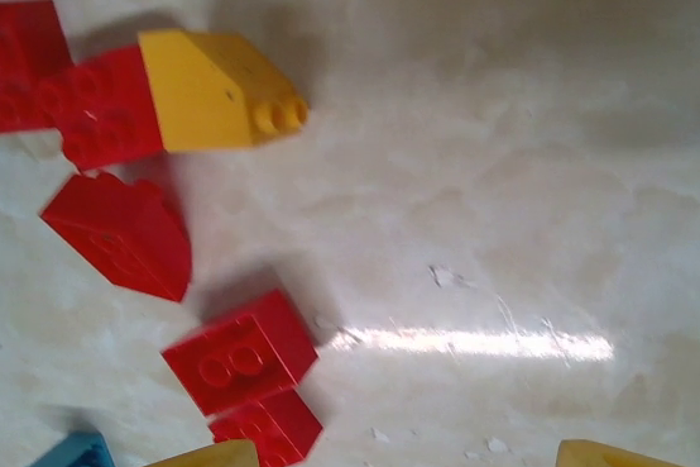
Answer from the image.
Prompt: Zoomed in at the bottom of this image and scrolling up, which of the yellow brick @ column 220, row 96 or the red lego @ column 121, row 225 comes into view first?
Response: the red lego

Prompt: If the screen darkens row by row starting at the bottom, which of the red lego @ column 121, row 225 or the yellow brick @ column 220, row 96 goes dark first?
Response: the red lego

Prompt: Splitting the image down the middle and listing items per half, on which half's list, left or right, does the red lego @ column 121, row 225 appear?
Response: left

